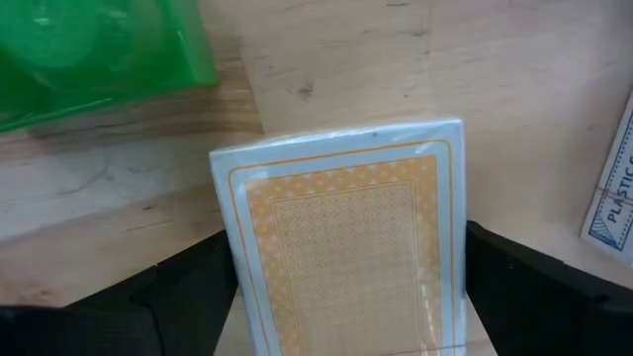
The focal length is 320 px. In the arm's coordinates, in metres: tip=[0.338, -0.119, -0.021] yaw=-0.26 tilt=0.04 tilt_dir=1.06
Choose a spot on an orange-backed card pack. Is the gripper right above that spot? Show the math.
Orange-backed card pack: at (343, 204)
Where the gripper would land: (348, 236)
Gap right in the image ≈ -0.003 m
Gap up in the image ≈ 0.020 m
Image right, in the arm's axes = (cos(yaw), sin(yaw)) = (cos(-0.26), sin(-0.26)) = (0.966, -0.257)
Image up, in the arm's axes = (-sin(yaw), cos(yaw)) = (0.257, 0.966)
Move = gap right × image right + gap up × image up = -0.003 × (0.966, -0.257) + 0.020 × (0.257, 0.966) = (0.002, 0.020) m
New position = tip + move = (0.338, -0.119) + (0.002, 0.020) = (0.340, -0.099) m
Length of the move = √(0.002² + 0.020²) = 0.02010 m
Lined up (within 0.02 m)? 0.02010 ≥ 0.02, so no
